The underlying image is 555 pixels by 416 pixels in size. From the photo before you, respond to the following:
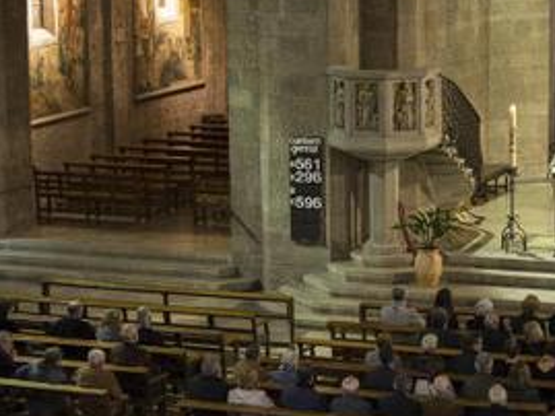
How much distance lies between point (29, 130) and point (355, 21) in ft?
19.3

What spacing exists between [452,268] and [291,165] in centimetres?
250

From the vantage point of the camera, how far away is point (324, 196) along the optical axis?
2692 cm

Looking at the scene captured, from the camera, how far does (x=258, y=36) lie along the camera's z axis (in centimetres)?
2736

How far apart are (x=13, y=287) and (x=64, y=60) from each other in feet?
20.6

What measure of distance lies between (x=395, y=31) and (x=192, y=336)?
5.92 m

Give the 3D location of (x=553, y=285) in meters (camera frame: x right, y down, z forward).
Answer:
(3.39, 0.95, 25.72)

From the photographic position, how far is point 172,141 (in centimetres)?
3406

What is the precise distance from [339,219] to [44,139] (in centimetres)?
755

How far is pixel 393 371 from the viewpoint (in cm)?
2036

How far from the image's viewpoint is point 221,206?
30977 millimetres

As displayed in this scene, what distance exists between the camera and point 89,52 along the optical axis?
112 feet

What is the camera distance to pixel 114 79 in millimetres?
34776

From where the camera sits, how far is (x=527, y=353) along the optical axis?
21.2 m

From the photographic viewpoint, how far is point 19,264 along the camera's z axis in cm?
2911

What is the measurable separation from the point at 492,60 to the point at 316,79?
21.5ft

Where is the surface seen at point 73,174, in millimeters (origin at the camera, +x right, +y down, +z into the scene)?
(-3175, -528, 32644)

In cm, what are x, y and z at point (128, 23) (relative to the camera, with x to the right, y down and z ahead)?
(-248, -309, 3517)
